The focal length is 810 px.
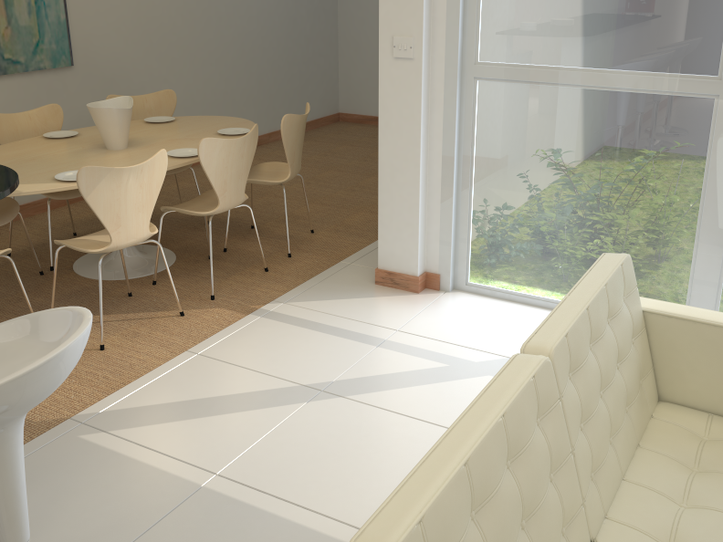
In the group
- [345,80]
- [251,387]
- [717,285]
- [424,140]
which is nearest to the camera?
[251,387]

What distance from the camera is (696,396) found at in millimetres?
2504

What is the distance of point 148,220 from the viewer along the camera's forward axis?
3.99 metres

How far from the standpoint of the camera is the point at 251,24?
7.71 meters

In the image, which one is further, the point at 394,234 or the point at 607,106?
the point at 394,234

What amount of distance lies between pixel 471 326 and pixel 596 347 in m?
2.01

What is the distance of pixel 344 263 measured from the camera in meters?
4.99

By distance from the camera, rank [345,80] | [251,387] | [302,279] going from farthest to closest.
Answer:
[345,80] → [302,279] → [251,387]

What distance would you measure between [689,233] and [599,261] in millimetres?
1687

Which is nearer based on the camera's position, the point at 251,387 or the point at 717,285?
the point at 251,387

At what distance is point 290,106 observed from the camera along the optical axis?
8518mm

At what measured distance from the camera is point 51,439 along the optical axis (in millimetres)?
3191

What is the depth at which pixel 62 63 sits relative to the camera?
592cm

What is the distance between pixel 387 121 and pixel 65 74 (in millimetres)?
2949

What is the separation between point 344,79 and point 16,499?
308 inches

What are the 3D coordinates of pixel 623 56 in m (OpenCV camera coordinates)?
(1.23, -1.01, 3.74)

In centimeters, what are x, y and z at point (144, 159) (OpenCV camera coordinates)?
(-120, -62, 449)

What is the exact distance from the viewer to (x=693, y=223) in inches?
150

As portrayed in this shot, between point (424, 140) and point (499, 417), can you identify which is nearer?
point (499, 417)

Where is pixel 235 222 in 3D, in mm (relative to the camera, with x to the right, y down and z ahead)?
(-906, -351, 5798)

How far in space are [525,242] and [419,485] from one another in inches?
120

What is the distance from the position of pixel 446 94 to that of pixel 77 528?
2.69 m

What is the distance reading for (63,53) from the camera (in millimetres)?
5904
